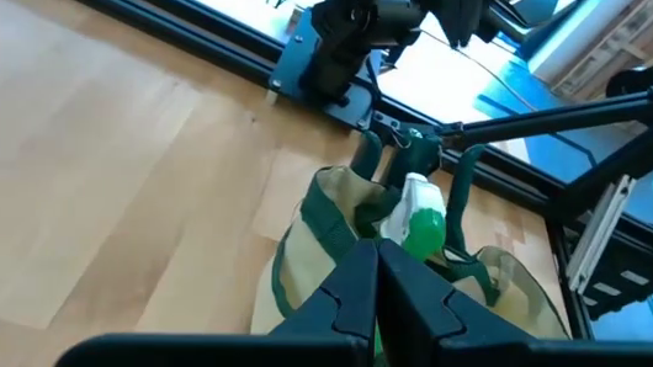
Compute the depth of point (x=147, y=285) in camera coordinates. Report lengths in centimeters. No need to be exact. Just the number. 29
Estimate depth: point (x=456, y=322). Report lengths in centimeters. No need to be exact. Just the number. 6
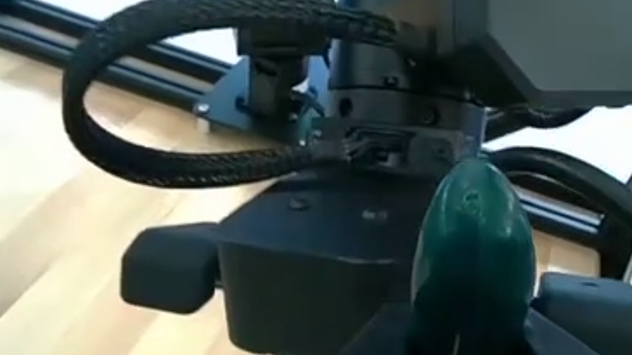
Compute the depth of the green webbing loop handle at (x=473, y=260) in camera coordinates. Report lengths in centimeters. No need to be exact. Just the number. 8
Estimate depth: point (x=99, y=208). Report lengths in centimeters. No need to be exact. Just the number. 50
